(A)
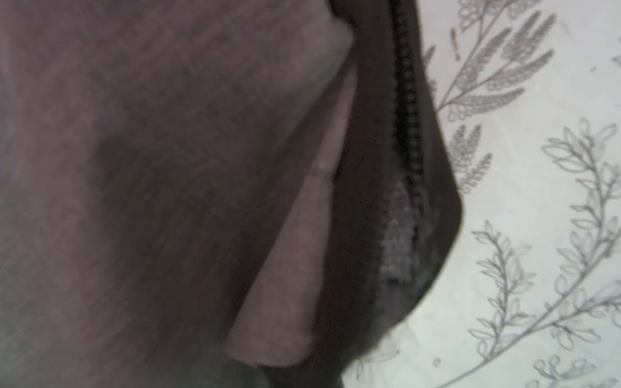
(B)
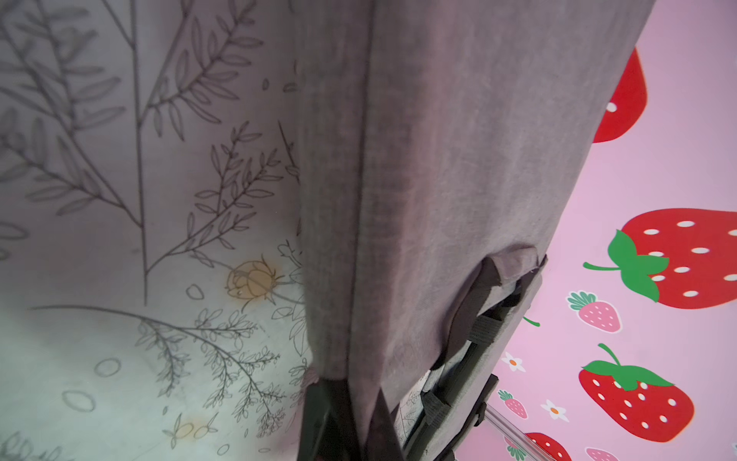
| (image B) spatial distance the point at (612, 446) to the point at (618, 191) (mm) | 618 |
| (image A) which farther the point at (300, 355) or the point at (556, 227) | point at (556, 227) |
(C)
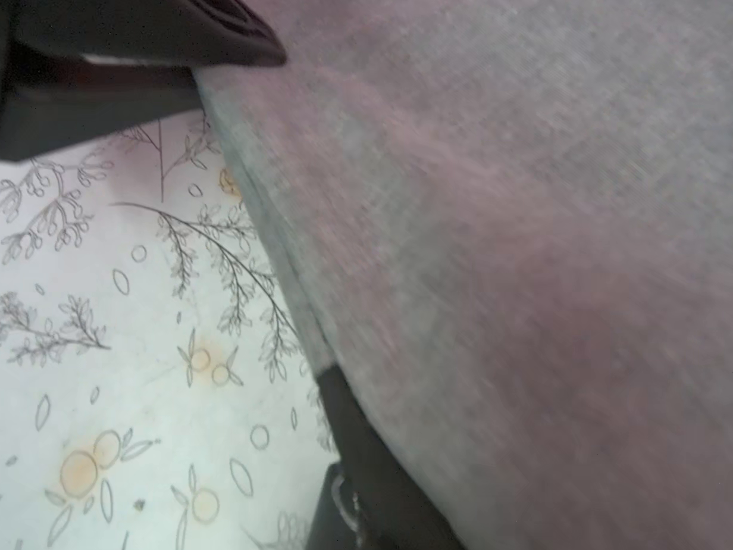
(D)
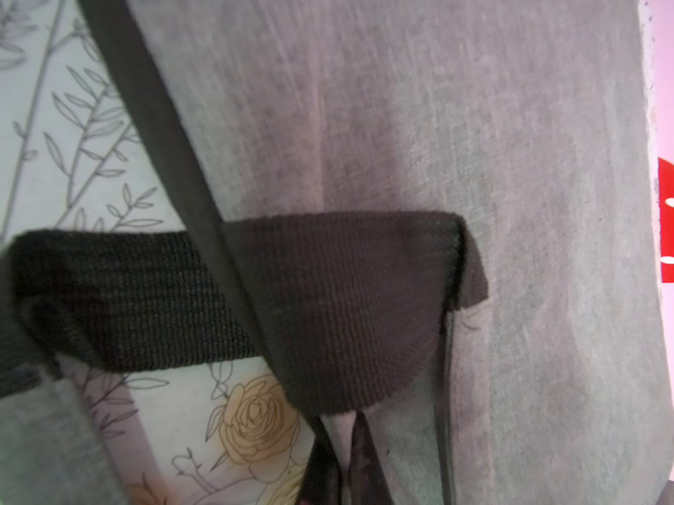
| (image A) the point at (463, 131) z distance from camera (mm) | 92 |
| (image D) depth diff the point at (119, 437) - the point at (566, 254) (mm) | -47 |
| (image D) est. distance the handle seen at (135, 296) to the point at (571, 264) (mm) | 166 |
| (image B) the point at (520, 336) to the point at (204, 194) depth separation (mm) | 608 |
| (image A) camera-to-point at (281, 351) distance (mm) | 79 |
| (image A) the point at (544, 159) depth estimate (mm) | 93 |
